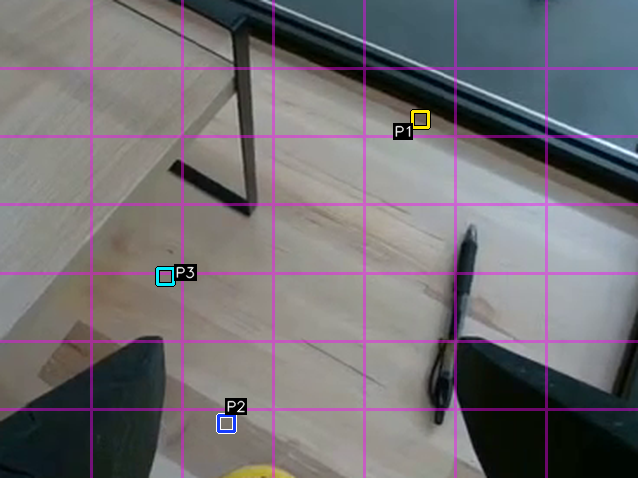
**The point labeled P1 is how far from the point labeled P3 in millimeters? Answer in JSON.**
{"result_mm": 231}

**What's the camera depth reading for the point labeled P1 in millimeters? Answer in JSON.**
{"result_mm": 453}

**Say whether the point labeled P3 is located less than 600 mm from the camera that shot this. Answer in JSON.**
{"result": true}

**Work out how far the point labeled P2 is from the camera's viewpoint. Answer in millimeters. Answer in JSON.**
{"result_mm": 339}

